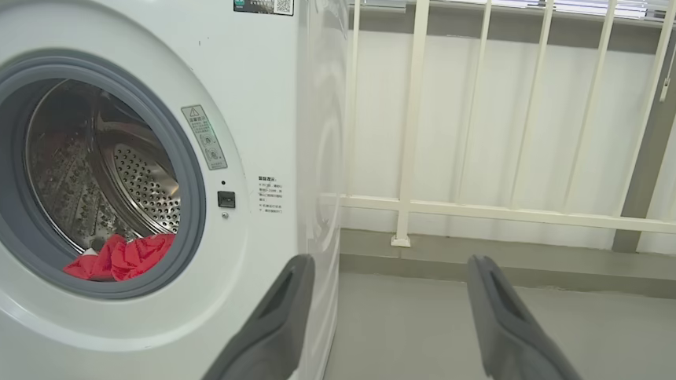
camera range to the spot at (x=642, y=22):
4 feet
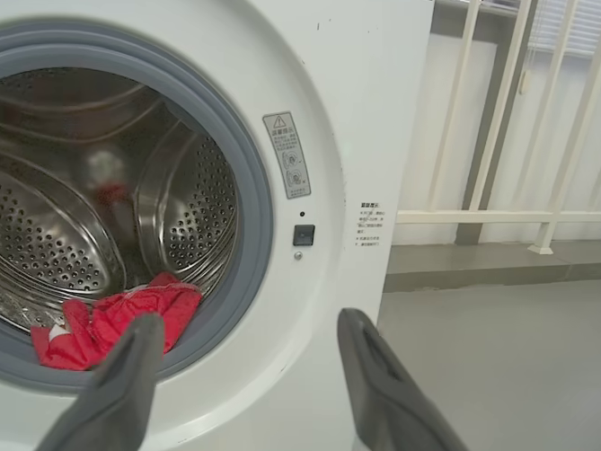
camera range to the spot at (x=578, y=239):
7 feet
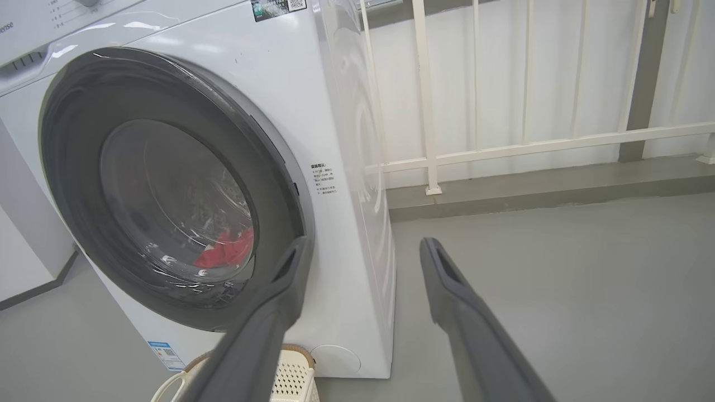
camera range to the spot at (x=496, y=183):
4 feet
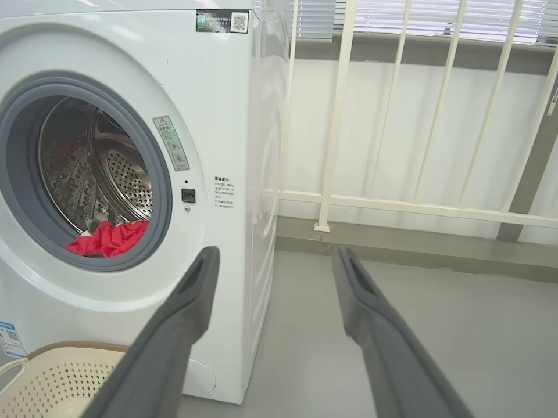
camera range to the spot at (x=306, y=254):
4 feet
